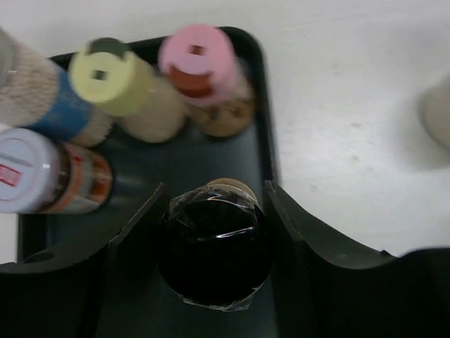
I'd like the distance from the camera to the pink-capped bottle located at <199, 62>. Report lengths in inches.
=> 8.7 in
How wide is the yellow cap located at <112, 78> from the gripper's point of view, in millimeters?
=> 56 mm
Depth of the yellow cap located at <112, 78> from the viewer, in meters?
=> 0.230 m
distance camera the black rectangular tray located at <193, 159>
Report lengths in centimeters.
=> 32.2 cm
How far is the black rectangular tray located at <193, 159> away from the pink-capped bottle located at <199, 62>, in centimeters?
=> 12.1 cm
